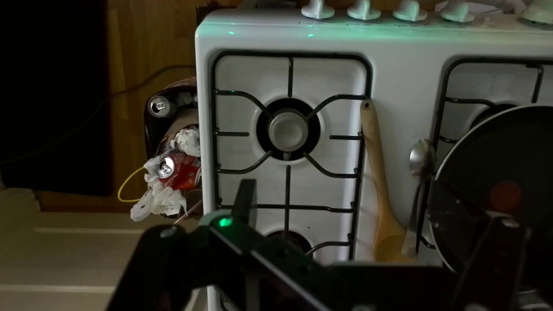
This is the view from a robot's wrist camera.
<question>please estimate depth for the point at (243, 214)</question>
<answer>Roughly 12.5 centimetres.</answer>
<question>please estimate depth for the point at (498, 169)</question>
<answer>Roughly 45.1 centimetres.</answer>
<question>please estimate depth for the point at (289, 152)</question>
<answer>Roughly 51.8 centimetres.</answer>
<question>please estimate depth for the point at (463, 23)</question>
<answer>Roughly 46.7 centimetres.</answer>
<question>please estimate depth for the point at (443, 120)</question>
<answer>Roughly 47.3 centimetres.</answer>
